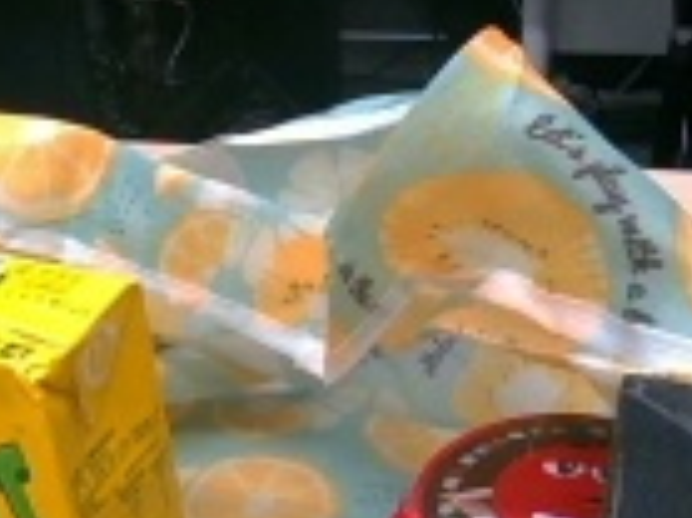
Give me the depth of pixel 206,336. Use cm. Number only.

30.2

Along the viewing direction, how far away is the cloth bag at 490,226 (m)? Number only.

0.216

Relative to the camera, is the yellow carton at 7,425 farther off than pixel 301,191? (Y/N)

N

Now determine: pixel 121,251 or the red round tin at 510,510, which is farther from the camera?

pixel 121,251

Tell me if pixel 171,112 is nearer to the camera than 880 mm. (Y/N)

N

